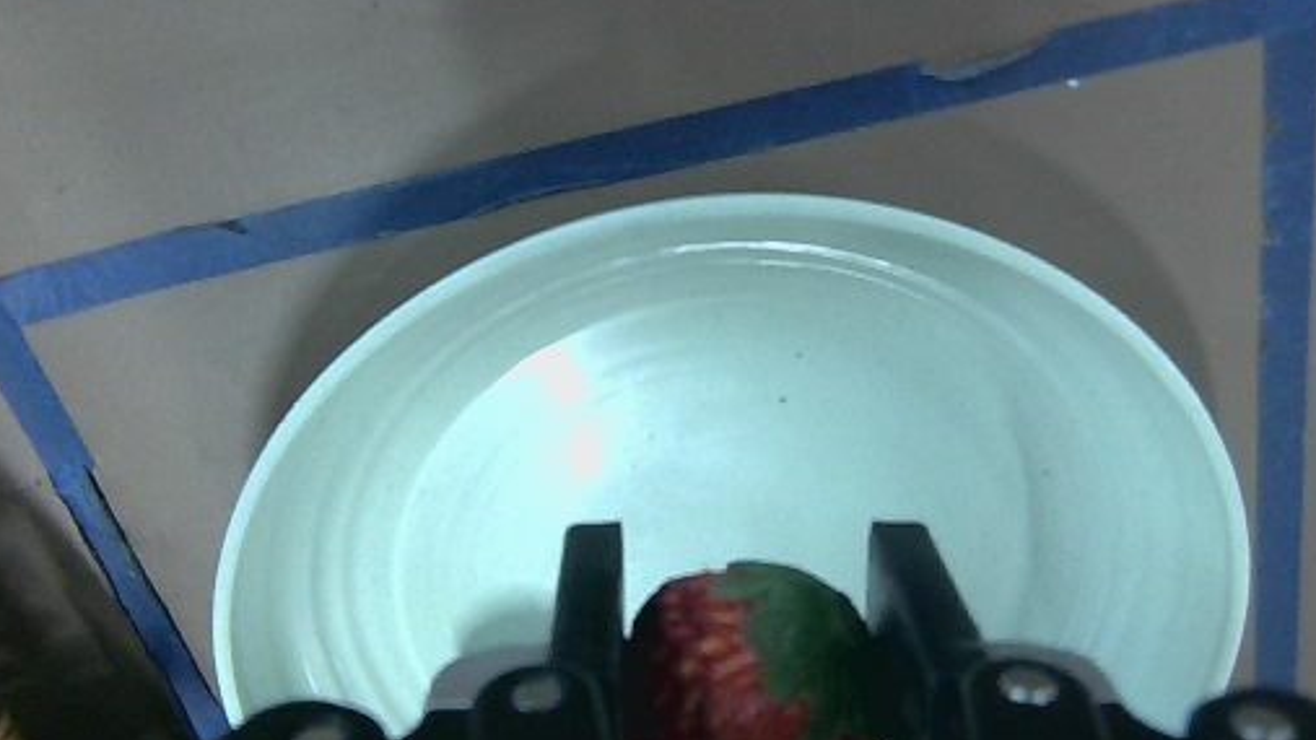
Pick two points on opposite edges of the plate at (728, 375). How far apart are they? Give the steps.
Actual span ≈ 17.2 cm
Opposite edges: (254, 466), (1227, 460)
Span in the image = sqrt((1227 - 254)^2 + (466 - 460)^2) = 973 px
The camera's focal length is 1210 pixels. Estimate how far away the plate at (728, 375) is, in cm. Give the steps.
Depth = focal length * actual span / span in the image = 1210 * 17.2 / 973 = 21.4 cm
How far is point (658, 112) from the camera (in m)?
0.208
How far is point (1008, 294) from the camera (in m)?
0.209
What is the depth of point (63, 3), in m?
0.196
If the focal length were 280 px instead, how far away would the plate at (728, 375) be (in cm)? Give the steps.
Depth = focal length * actual span / span in the image = 280 * 17.2 / 973 = 4.9 cm
